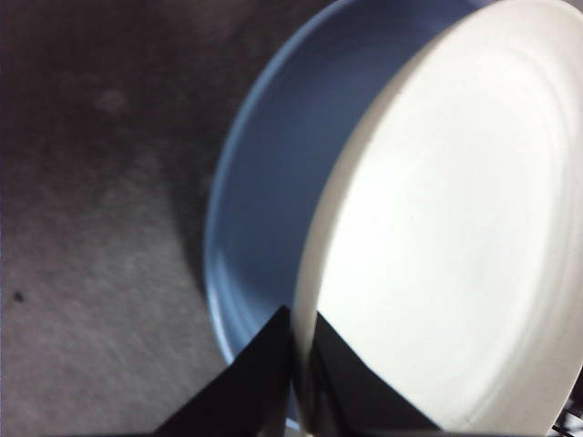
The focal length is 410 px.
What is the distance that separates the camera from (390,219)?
151mm

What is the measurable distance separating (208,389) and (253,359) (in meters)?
0.013

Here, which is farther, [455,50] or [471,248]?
[471,248]

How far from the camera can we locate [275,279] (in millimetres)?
173

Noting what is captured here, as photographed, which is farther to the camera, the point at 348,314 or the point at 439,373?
the point at 439,373

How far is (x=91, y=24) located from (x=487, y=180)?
0.161m

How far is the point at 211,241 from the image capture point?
154 millimetres

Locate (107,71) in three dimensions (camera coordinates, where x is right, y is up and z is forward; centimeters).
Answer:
(-6.1, 4.7, 13.2)

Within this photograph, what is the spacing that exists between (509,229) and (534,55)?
8.4cm

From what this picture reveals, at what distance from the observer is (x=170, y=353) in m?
0.168

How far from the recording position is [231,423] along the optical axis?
6.9 centimetres

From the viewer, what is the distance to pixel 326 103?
0.555ft

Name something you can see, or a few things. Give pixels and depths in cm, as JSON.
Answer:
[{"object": "white plate", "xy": [446, 228], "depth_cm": 17.3}, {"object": "blue plate", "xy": [274, 182], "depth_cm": 16.4}]

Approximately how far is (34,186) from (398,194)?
12.0 cm

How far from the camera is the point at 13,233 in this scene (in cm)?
13.0

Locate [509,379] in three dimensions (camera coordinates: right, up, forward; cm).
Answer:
(11.1, -8.4, 21.9)

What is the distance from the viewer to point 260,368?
0.284 ft

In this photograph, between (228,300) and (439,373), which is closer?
(228,300)
